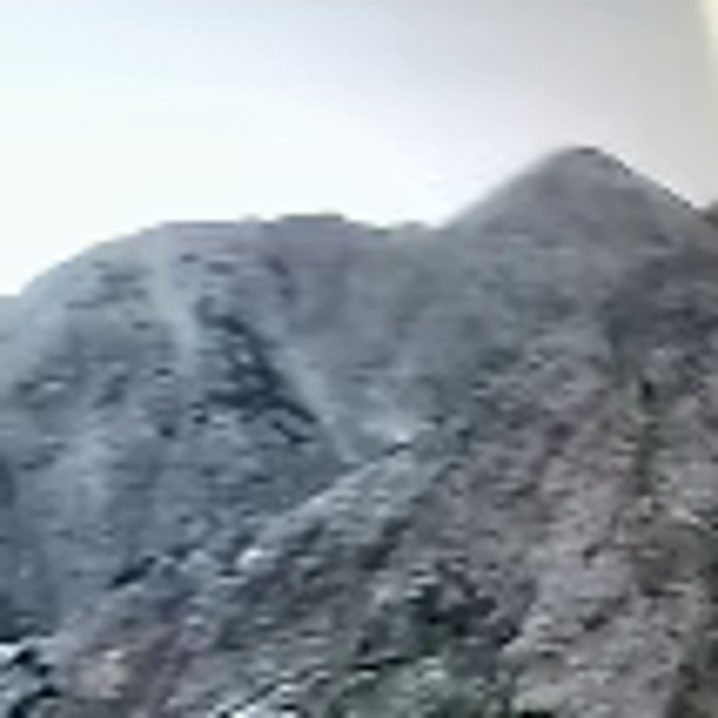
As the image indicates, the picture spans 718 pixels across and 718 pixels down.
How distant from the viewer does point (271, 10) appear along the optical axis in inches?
19.23

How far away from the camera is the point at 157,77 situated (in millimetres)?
467

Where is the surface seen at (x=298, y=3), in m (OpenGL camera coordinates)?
(-0.018, 0.106, -0.493)

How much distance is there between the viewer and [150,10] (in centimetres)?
47.5

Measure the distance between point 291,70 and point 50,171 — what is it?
0.08 m

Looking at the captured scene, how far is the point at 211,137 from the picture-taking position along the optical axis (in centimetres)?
46.5

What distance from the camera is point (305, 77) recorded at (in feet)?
1.58

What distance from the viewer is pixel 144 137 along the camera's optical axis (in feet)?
1.50

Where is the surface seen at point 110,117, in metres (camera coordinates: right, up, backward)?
(-0.070, 0.068, -0.457)

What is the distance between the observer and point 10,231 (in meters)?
0.43

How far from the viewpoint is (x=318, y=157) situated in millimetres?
472

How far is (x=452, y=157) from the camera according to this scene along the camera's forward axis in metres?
0.49

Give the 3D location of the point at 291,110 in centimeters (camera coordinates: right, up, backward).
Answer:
(-2.0, 7.2, -47.6)

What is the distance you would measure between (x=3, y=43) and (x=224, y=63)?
64 millimetres
